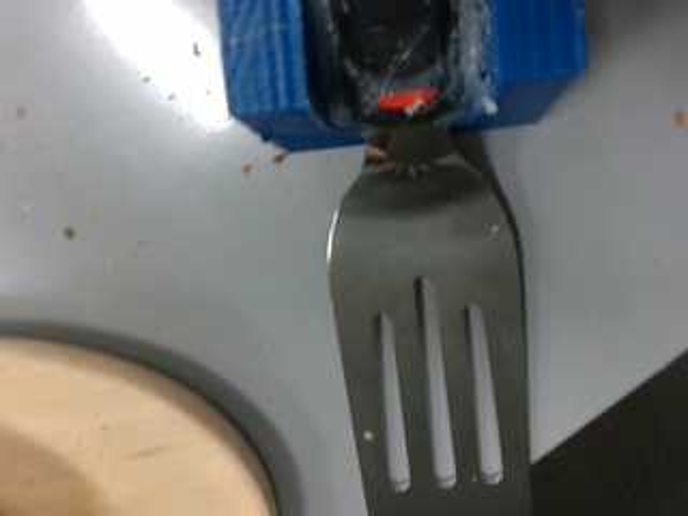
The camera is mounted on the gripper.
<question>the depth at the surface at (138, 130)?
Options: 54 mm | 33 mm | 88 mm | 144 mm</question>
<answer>144 mm</answer>
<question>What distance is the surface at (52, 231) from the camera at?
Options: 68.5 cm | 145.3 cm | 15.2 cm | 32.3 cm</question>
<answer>15.2 cm</answer>
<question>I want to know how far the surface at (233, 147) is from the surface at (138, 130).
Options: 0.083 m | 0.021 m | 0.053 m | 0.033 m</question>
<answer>0.021 m</answer>
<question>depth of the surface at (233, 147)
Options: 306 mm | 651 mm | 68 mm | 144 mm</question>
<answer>144 mm</answer>
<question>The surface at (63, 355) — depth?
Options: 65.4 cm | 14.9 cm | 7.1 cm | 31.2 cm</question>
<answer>14.9 cm</answer>
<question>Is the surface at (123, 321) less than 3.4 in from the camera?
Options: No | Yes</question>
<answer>No</answer>
